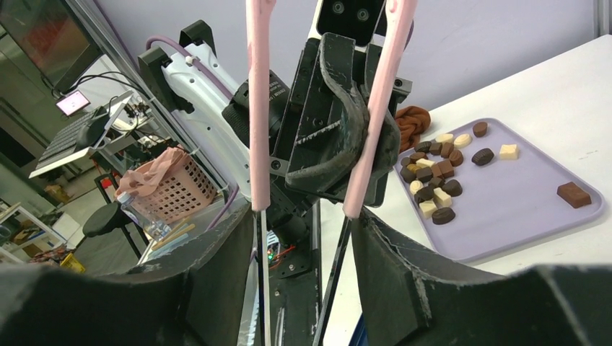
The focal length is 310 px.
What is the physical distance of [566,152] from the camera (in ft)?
1.60

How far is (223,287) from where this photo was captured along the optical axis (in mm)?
93

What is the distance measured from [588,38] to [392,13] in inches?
35.34

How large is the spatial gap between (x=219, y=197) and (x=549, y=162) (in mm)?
820

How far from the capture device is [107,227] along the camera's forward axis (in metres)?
1.85

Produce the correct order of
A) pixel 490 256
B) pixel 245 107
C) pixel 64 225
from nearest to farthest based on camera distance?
pixel 245 107 < pixel 490 256 < pixel 64 225

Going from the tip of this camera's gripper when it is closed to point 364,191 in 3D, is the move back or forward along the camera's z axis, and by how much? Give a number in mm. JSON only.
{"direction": "back", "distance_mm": 28}

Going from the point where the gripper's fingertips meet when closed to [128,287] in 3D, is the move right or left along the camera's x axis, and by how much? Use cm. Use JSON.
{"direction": "left", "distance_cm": 2.3}

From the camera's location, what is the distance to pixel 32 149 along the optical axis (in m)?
4.23

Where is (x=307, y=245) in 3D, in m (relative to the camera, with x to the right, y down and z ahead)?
(0.005, 0.138, 0.605)

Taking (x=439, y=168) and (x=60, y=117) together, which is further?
(x=60, y=117)

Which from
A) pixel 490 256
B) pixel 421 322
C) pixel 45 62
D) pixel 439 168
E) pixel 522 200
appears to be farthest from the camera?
pixel 45 62

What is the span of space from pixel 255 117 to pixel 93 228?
86.09 inches

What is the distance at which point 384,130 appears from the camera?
0.376 feet

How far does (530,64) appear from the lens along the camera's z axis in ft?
2.46

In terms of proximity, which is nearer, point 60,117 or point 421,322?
point 421,322

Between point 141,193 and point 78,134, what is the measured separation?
0.25 metres

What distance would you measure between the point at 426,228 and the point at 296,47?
50.3 cm

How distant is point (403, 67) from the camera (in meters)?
0.76

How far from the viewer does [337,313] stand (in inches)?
18.51

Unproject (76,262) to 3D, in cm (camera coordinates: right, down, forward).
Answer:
(-231.5, 89.2, 313.3)

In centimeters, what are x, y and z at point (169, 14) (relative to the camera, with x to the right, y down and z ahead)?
(-30.5, -36.2, 70.2)

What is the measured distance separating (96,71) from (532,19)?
103.5 cm

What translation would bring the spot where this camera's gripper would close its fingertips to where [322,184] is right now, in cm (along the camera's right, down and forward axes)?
(1.1, -1.2, 0.9)

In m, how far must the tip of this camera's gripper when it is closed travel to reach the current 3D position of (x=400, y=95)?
0.12

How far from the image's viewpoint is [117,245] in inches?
127.22
